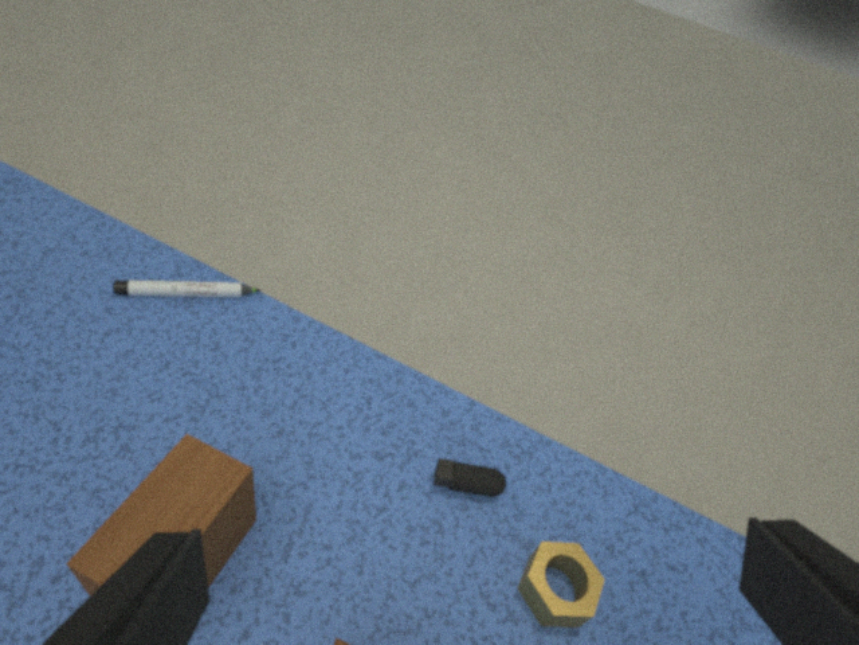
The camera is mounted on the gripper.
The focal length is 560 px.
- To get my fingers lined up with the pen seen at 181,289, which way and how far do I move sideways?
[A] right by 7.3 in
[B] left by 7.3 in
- B
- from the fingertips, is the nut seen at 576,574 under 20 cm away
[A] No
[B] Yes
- A
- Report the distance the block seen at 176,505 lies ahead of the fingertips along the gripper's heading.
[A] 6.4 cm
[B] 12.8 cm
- B
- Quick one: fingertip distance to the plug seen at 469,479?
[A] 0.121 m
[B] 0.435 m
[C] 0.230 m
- C
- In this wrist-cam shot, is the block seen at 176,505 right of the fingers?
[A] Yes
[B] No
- B
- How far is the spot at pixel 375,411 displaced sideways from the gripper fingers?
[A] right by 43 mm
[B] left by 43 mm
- B
